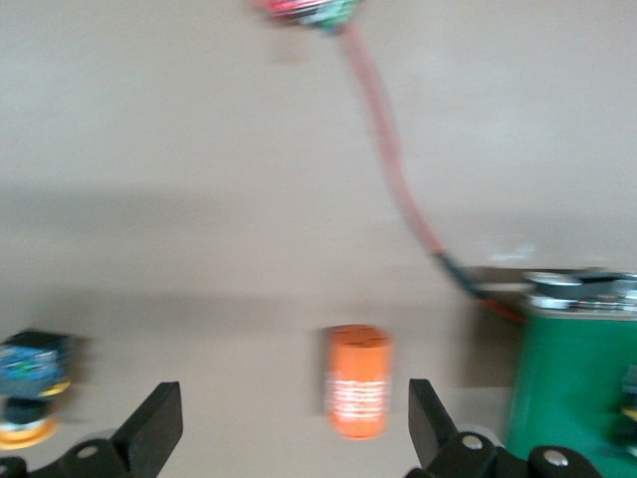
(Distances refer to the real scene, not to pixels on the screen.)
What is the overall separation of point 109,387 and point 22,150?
19.2 centimetres

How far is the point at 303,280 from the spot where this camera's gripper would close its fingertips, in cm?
15.5

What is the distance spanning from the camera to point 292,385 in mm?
337

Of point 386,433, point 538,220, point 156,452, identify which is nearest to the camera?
point 156,452

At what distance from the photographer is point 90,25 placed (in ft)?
0.840

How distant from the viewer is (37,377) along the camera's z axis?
10.91 inches

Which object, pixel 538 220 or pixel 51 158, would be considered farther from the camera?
pixel 538 220

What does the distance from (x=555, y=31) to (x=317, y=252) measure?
255 mm

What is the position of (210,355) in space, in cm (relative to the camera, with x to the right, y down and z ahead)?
(-9.2, 9.3, 31.9)

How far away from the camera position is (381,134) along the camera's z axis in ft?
0.978

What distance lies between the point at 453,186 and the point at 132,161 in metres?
0.248

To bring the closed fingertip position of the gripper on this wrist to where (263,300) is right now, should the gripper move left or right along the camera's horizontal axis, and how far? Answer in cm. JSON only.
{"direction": "left", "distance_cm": 3.7}

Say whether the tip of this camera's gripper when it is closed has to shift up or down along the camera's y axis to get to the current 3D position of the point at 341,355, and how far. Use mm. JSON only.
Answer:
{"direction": "down", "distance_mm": 24}

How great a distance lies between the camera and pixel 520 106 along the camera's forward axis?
308 mm

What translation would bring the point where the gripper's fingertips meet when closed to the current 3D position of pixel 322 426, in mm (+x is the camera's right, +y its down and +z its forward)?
(12, 105, 186)

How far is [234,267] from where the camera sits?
30.6 cm

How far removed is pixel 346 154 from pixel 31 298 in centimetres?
26.4

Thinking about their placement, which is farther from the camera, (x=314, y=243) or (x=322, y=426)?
(x=322, y=426)

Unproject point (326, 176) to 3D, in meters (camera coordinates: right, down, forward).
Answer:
(0.004, -0.052, 0.300)

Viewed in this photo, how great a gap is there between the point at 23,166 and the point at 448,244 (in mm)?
327

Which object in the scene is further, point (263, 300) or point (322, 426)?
point (322, 426)

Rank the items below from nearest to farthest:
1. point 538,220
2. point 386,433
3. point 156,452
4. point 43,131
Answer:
point 156,452 < point 43,131 < point 538,220 < point 386,433

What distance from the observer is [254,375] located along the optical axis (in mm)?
329

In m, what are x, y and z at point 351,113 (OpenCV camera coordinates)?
(0.023, -0.099, 0.292)

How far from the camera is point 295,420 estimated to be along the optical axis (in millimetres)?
344

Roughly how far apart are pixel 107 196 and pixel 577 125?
14.86 inches

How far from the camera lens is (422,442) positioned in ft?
0.424
